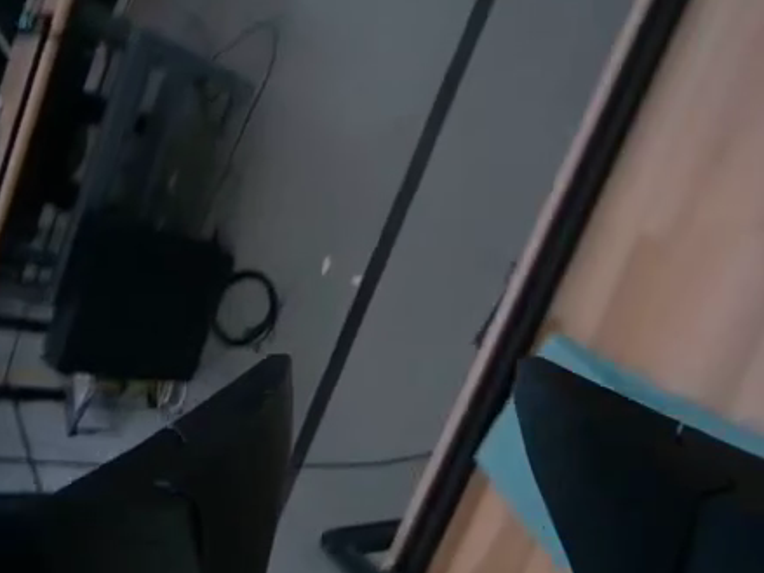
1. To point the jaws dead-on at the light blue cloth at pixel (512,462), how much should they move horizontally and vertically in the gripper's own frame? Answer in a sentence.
Move 108 mm to the right and 210 mm down to align with the light blue cloth at pixel (512,462).
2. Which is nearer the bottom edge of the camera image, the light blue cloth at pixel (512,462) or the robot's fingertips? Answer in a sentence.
The light blue cloth at pixel (512,462) is closer to the bottom edge than the robot's fingertips.
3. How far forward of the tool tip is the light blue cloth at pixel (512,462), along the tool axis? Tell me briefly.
About 253 mm.
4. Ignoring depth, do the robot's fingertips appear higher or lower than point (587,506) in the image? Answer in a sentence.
In the image, the robot's fingertips appear higher than point (587,506).
